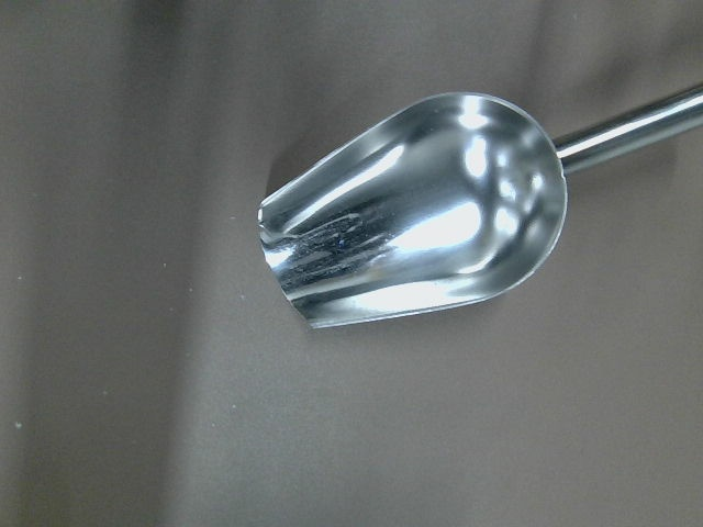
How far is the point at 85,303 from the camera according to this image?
0.267 m

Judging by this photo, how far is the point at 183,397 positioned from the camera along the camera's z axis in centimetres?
28.0

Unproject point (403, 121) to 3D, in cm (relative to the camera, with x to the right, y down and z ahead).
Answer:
(2.4, -6.6, 23.9)

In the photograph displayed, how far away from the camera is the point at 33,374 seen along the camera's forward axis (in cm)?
27.2

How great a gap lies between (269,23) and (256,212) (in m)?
0.092

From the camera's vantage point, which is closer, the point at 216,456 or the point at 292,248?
the point at 292,248

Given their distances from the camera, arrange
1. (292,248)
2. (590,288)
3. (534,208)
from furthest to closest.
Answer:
(590,288), (292,248), (534,208)

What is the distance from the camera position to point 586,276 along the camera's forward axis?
28.0cm

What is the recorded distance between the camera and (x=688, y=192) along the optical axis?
274 mm

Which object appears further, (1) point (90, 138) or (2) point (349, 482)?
(2) point (349, 482)

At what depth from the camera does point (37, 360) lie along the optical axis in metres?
0.271

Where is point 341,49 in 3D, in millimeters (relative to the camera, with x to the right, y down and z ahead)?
(-6, -105, 251)

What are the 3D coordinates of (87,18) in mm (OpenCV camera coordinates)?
(-126, -116, 241)

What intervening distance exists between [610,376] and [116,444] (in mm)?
282

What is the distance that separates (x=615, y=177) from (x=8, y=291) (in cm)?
32.5

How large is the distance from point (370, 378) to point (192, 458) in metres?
0.110

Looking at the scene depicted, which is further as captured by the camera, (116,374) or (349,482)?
(349,482)

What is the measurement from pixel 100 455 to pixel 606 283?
297 millimetres

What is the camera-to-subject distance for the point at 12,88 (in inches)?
9.63

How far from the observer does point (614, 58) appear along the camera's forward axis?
258 millimetres

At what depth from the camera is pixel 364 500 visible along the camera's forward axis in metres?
0.298

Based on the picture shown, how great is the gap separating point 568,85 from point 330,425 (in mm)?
223

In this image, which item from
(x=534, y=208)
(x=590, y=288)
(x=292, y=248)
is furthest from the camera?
(x=590, y=288)
